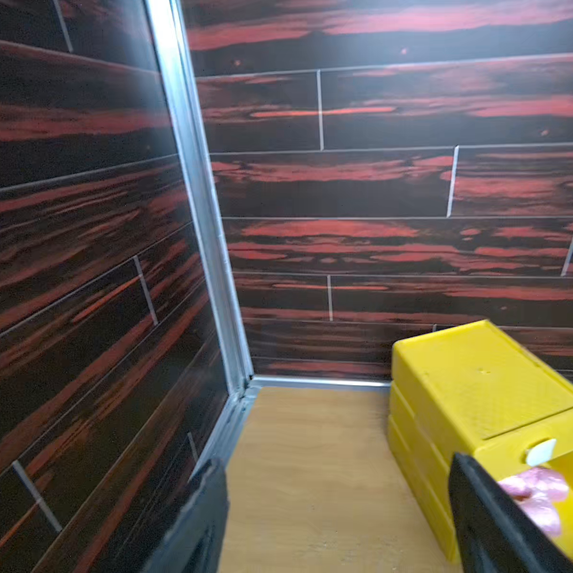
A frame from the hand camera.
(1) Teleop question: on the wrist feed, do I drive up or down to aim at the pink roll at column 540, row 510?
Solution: down
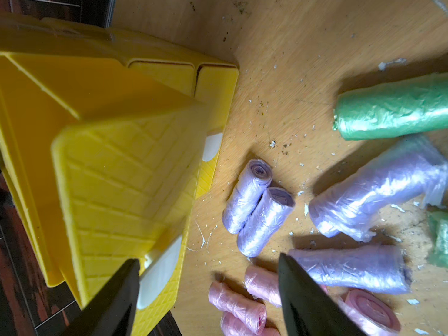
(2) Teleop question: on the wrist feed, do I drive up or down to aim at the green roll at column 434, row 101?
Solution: up
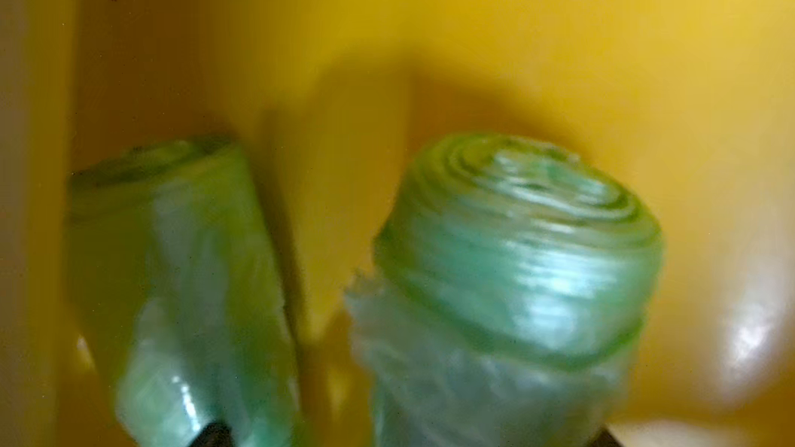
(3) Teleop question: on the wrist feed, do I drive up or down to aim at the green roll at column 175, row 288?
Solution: up
